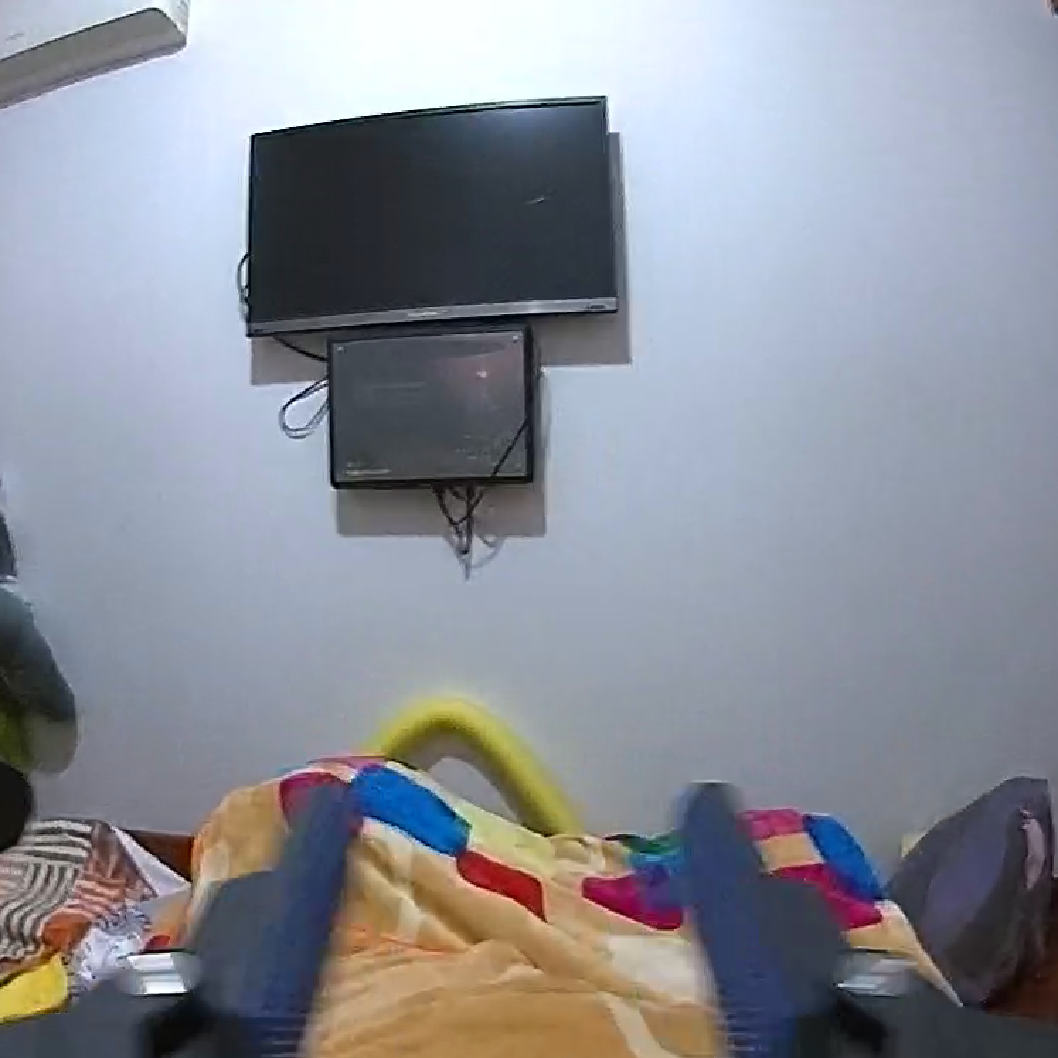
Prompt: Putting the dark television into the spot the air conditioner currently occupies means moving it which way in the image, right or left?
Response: Left

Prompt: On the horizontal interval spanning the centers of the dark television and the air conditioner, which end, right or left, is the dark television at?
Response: Right

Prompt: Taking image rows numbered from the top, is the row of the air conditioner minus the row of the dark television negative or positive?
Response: Negative

